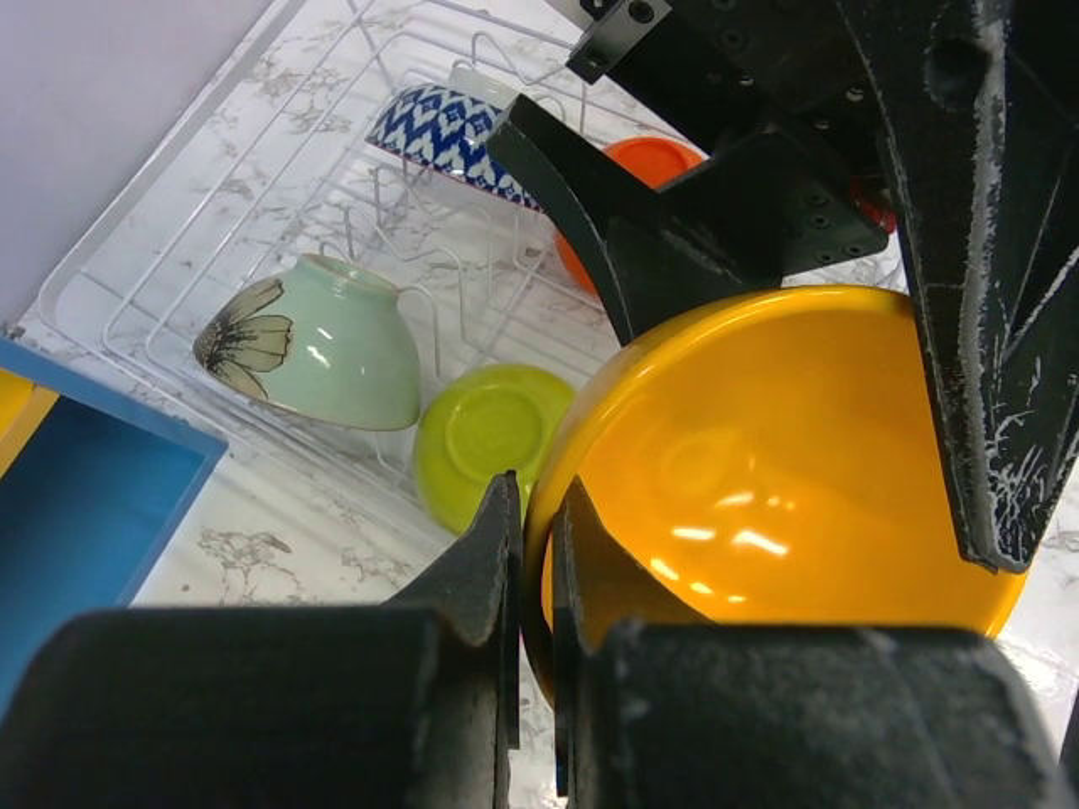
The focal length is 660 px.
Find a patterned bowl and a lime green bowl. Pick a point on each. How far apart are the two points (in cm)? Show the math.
Patterned bowl: pixel (432, 125), depth ≈ 34.2 cm
Lime green bowl: pixel (489, 425), depth ≈ 33.0 cm
Difference in the image plane ≈ 15.9 cm
Depth difference = 34.2 − 33.0 = 1.2 cm
Distance = √(difference in the image plane² + depth difference²) = √(15.9² + 1.2²) = 15.9 cm
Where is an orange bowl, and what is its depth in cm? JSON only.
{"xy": [653, 160], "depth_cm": 37.5}
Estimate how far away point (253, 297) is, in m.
0.316
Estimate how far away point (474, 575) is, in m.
0.088
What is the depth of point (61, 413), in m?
0.432
